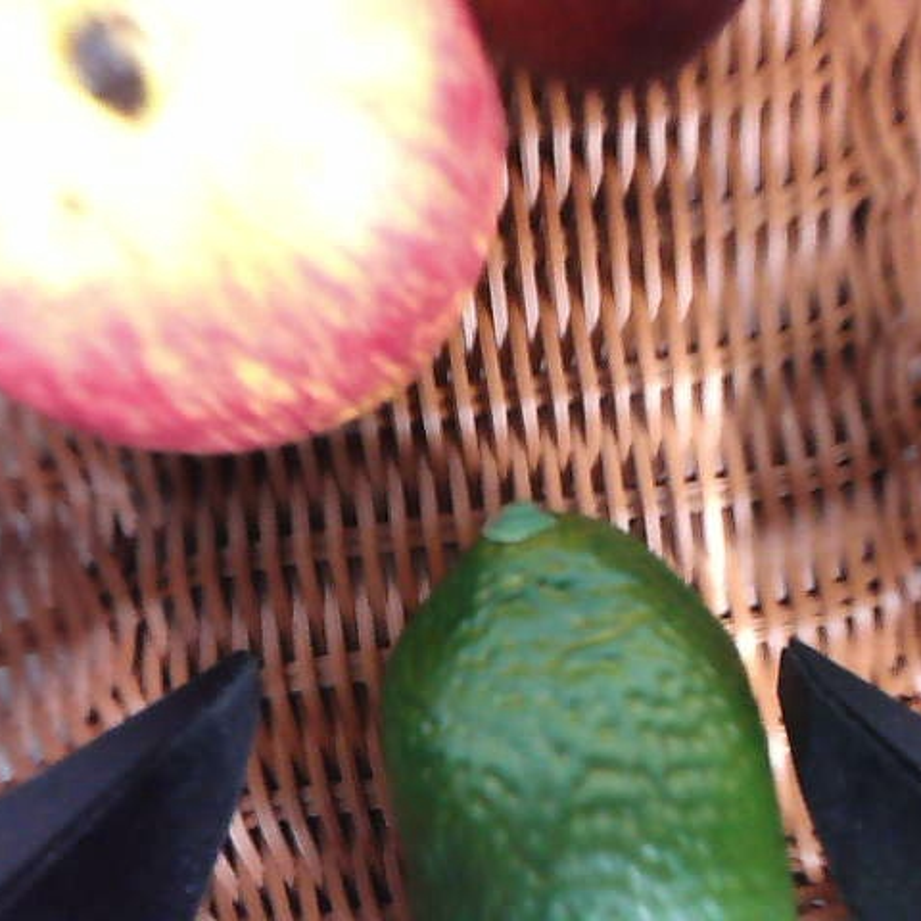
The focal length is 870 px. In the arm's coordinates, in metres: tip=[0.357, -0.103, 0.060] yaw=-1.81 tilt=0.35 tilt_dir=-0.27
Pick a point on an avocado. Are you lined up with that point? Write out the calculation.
Avocado: at (576, 737)
Spot straight below the gripper: (529, 671)
Offset right in the image ~ 0.005 m
Offset up in the image ~ -0.002 m
Image right, in the arm's axes = (cos(yaw), sin(yaw)) = (cos(-1.81), sin(-1.81)) = (-0.237, -0.972)
Image up, in the arm's axes = (-sin(yaw), cos(yaw)) = (0.972, -0.237)
Move = offset right * image right + offset up * image up = 0.005 * (-0.237, -0.972) + (-0.002) * (0.972, -0.237) = (-0.003, -0.004) m
Target = tip + move = (0.357, -0.103) + (-0.003, -0.004) = (0.354, -0.107) m
Length of the move = sqrt((-0.003)**2 + (-0.004)**2) = 0.005 m
Lined up (within 0.02 m)? 0.005 < 0.02, so yes
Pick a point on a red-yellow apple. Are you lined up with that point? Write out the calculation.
Red-yellow apple: at (185, 213)
Spot straight below the gripper: (529, 671)
Offset right in the image ~ -0.031 m
Offset up in the image ~ 0.052 m
Image right, in the arm's axes = (cos(yaw), sin(yaw)) = (cos(-1.81), sin(-1.81)) = (-0.237, -0.972)
Image up, in the arm's axes = (-sin(yaw), cos(yaw)) = (0.972, -0.237)
Move = offset right * image right + offset up * image up = -0.031 * (-0.237, -0.972) + 0.052 * (0.972, -0.237) = (0.058, 0.018) m
Target = tip + move = (0.357, -0.103) + (0.058, 0.018) = (0.415, -0.085) m
Length of the move = sqrt(0.058**2 + 0.018**2) = 0.061 m
Lined up (within 0.02 m)? 0.061 >= 0.02, so no
